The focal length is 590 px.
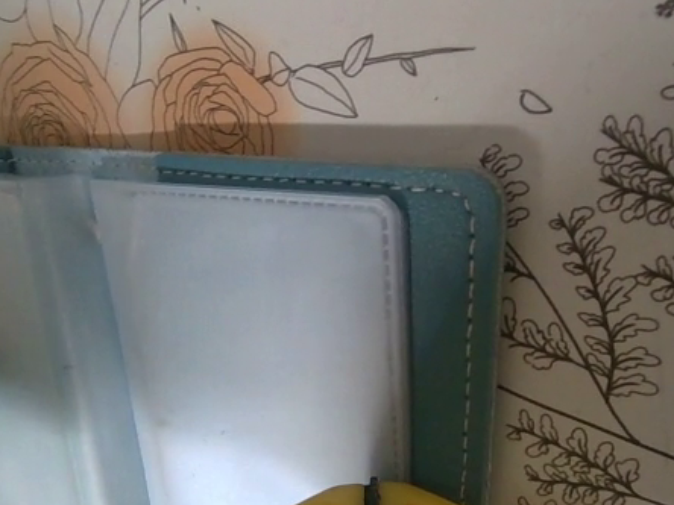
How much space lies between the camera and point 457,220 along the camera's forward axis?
0.077m

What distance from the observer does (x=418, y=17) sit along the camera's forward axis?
0.256 ft

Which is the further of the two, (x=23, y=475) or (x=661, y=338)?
(x=23, y=475)

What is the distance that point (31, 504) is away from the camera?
145 mm

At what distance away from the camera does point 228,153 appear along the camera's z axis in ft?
0.327

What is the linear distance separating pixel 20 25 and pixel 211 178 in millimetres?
56

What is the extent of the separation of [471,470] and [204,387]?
48 mm

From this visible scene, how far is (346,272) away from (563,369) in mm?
33

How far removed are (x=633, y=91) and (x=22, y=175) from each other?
0.107 metres

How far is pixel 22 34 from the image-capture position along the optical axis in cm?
11.8

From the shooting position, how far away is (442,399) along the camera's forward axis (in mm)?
85

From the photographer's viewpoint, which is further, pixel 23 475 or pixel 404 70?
pixel 23 475

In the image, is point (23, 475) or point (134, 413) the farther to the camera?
point (23, 475)

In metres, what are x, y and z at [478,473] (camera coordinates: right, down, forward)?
(0.021, 0.033, 0.086)

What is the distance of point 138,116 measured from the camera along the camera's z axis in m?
0.108

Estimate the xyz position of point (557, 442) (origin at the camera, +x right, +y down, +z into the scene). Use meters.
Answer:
(0.032, 0.027, 0.083)

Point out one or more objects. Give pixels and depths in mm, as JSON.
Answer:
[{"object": "card holder", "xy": [252, 334], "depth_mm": 96}]

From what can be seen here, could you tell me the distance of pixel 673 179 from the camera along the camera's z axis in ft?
0.221
